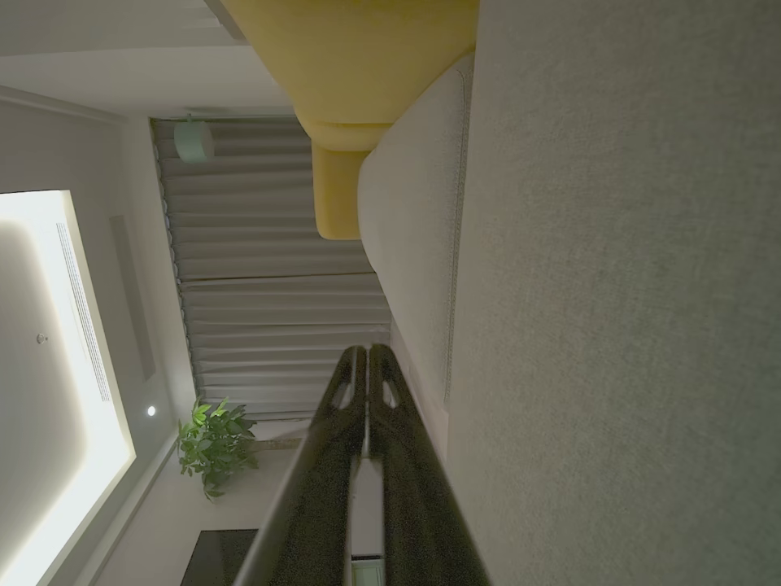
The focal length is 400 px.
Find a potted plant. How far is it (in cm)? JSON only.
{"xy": [216, 438], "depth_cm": 338.8}
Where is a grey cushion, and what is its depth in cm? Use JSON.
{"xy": [437, 116], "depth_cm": 58.2}
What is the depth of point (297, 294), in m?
3.862
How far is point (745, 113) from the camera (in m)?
0.109
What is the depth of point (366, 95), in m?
0.929
